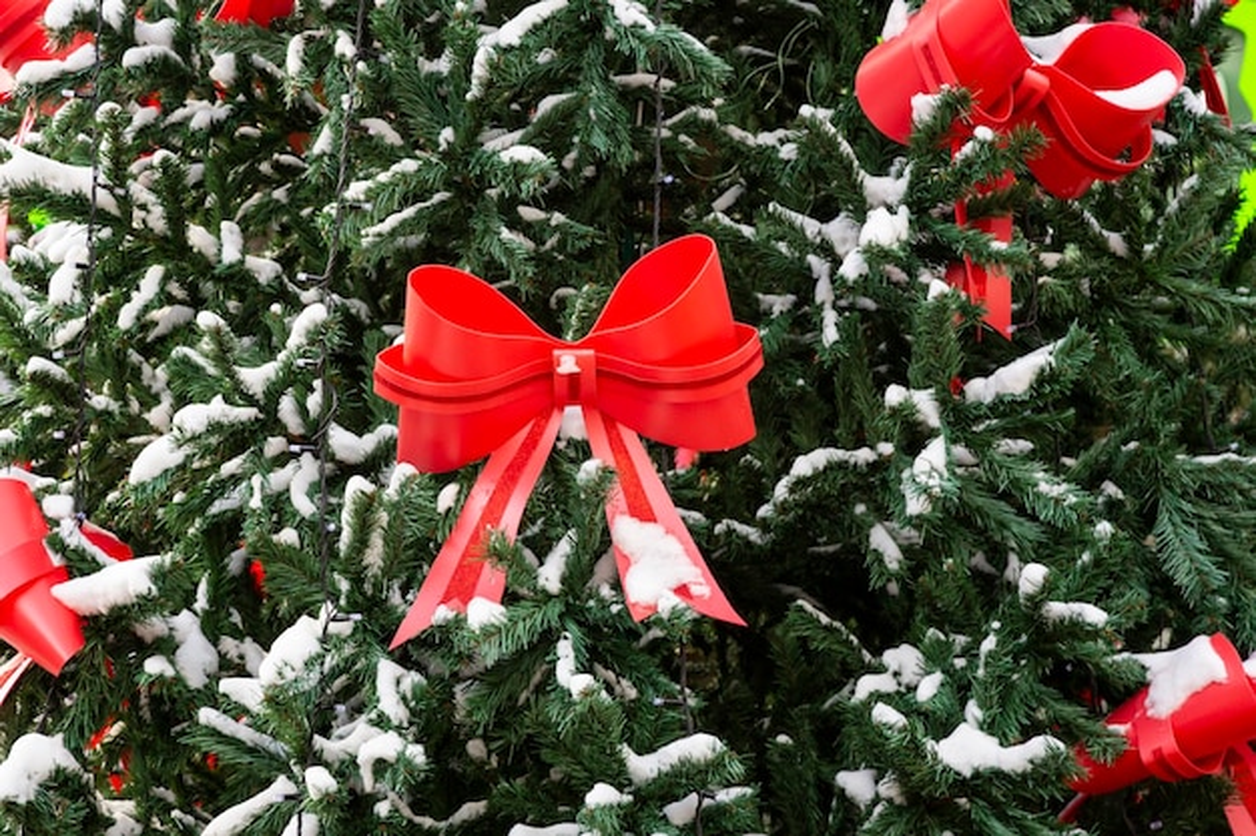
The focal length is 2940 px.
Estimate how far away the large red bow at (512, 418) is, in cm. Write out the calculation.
Edge pixels: (698, 233), (698, 613)
True span ≈ 24.9 cm
Span in the image = 613 − 233 = 380 px
Distance = focal length × true span ÷ span in the image = 2940 × 24.9 ÷ 380 = 192.6 cm
